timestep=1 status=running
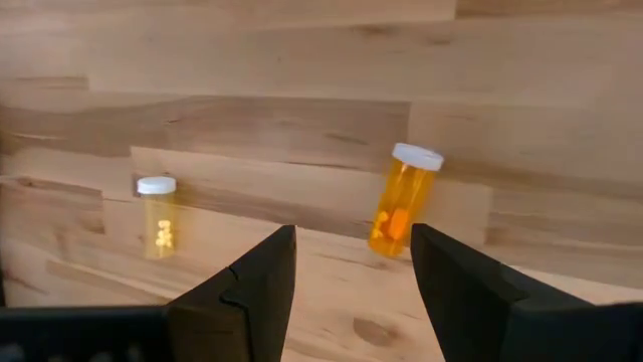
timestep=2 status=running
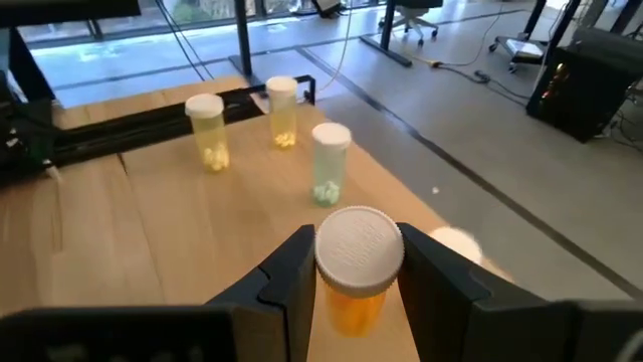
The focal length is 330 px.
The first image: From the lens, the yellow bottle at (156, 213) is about 26 cm away.
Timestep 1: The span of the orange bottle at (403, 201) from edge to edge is 2 cm.
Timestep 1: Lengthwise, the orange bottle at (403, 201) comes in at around 7 cm.
